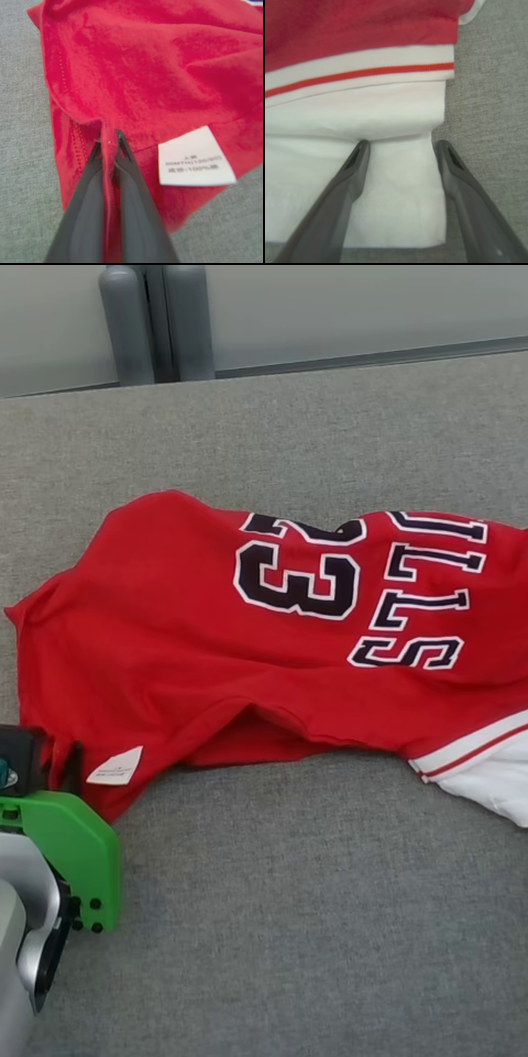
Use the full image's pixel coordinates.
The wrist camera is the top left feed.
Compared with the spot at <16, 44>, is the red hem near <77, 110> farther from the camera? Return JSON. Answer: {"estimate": false}
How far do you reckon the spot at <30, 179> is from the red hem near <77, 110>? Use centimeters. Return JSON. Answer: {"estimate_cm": 4.5}
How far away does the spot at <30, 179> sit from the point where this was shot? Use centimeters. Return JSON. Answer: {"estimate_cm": 8.7}
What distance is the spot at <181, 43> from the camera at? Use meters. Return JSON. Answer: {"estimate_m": 0.107}
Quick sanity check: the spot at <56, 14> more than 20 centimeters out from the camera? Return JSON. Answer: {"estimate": false}
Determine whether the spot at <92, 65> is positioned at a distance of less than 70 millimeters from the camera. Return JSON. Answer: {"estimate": false}
